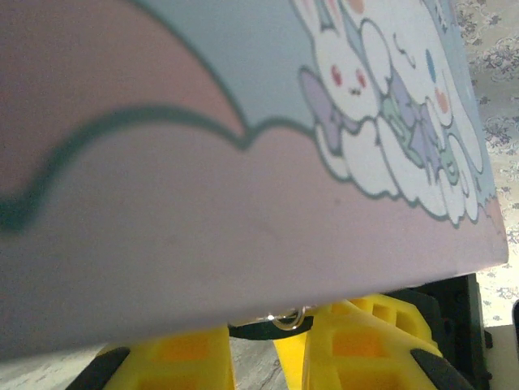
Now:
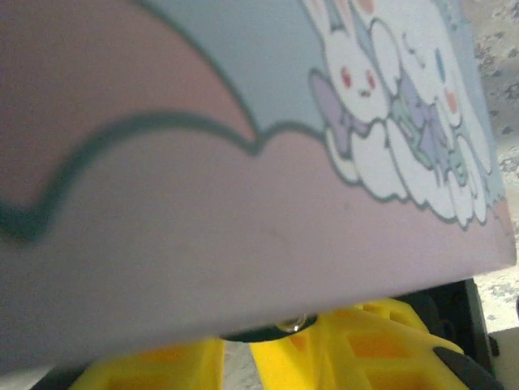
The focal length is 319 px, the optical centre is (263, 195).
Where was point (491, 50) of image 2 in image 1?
[472, 17]
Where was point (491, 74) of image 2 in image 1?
[471, 42]
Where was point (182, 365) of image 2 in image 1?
on the gripper
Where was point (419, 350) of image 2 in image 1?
on the gripper
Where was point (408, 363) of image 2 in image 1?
on the gripper
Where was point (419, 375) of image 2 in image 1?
on the gripper
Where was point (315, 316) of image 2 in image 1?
on the gripper
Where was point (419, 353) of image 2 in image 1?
on the gripper
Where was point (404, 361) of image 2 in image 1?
on the gripper
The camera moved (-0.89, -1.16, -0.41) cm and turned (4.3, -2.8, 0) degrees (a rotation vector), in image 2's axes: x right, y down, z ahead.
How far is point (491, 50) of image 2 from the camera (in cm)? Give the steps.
Match in image 1: (472, 17)
Lens distortion: small
Corrected for the turn = (472, 17) rotated by (-4.3, 2.8, 0) degrees = (486, 42)
Disparity in y = 42 - 50 = -8 px, too small to triangulate
Depth by eye ≈ 49.3 cm
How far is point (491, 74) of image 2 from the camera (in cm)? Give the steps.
Match in image 1: (471, 42)
Lens distortion: small
Corrected for the turn = (471, 42) rotated by (-4.3, 2.8, 0) degrees = (487, 66)
Disparity in y = 66 - 74 = -8 px, too small to triangulate
Depth by eye ≈ 50.0 cm
